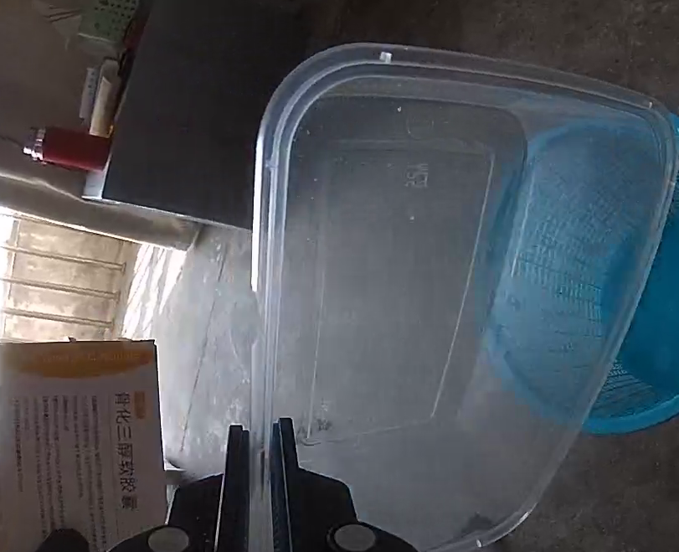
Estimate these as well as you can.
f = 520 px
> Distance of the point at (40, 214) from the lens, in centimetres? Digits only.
126.2
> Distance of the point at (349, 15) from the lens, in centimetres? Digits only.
108.1
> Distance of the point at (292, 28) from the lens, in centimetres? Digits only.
118.5
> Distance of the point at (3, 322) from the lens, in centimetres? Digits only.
203.2
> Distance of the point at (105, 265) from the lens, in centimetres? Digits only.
229.6
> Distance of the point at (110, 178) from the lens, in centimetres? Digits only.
100.0
